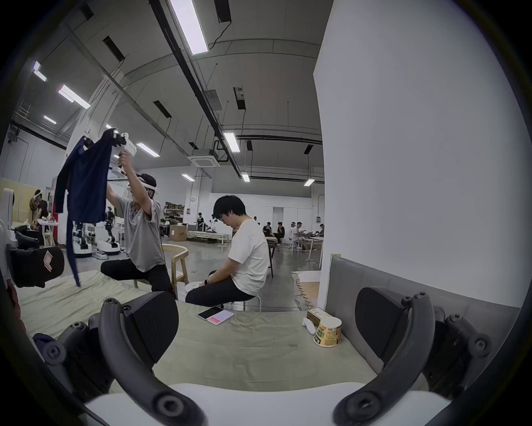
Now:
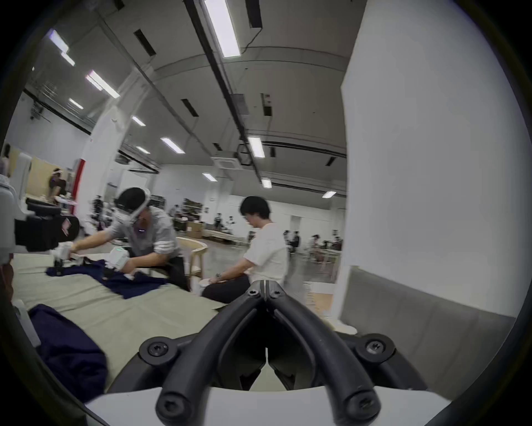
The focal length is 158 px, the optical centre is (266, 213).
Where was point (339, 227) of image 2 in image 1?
[321, 214]
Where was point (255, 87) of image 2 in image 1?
[227, 81]
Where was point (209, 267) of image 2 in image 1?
[194, 269]
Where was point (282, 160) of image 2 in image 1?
[259, 152]
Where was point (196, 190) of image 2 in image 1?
[175, 192]
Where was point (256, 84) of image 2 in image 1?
[227, 79]
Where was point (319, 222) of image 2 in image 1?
[301, 211]
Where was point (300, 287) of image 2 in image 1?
[289, 278]
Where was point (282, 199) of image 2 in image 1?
[263, 191]
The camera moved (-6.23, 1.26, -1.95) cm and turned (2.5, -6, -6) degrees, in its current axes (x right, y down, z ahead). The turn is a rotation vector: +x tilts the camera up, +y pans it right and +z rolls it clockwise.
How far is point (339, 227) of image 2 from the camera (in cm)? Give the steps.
Match in image 1: (321, 214)
Lens distortion: too large to triangulate
Depth by eye: about 839.5 cm
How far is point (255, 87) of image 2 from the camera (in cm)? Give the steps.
Match in image 1: (227, 81)
Lens distortion: too large to triangulate
Depth by eye: about 403.0 cm
